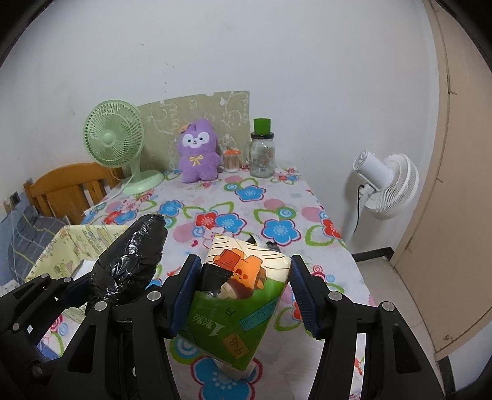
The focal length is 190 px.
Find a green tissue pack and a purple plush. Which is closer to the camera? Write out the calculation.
Green tissue pack: at (240, 295), depth ≈ 9.5 cm
Purple plush: at (198, 151), depth ≈ 57.2 cm
Comparison: 9.5 < 57.2
Closer: green tissue pack
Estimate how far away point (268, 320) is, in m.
0.088
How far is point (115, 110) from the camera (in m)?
0.383
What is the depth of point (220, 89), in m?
0.566
